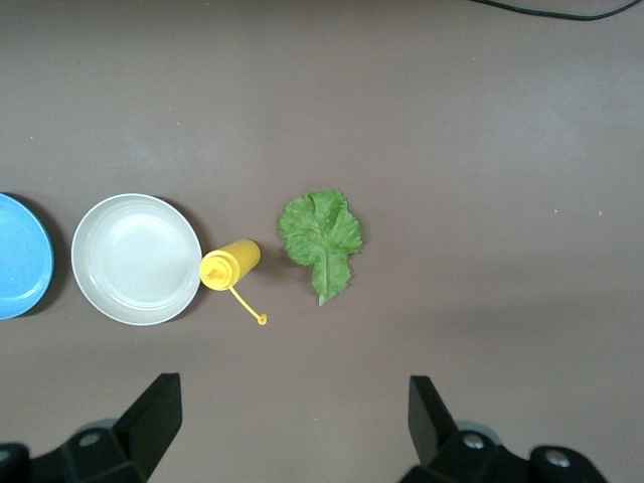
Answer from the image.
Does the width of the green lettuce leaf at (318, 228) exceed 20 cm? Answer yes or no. No
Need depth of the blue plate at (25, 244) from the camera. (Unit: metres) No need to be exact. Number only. 0.59
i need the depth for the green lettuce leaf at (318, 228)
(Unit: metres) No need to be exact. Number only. 0.57
